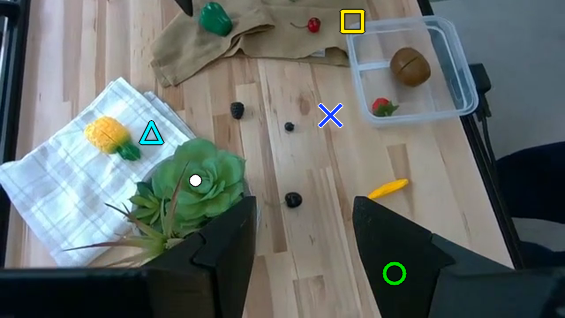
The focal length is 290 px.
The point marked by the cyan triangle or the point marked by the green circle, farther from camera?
The point marked by the cyan triangle.
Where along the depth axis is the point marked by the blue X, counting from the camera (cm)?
Roughly 47.4 centimetres.
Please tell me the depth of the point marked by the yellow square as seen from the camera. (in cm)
Roughly 50.9 centimetres.
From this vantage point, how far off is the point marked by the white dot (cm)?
Roughly 29.0 centimetres.
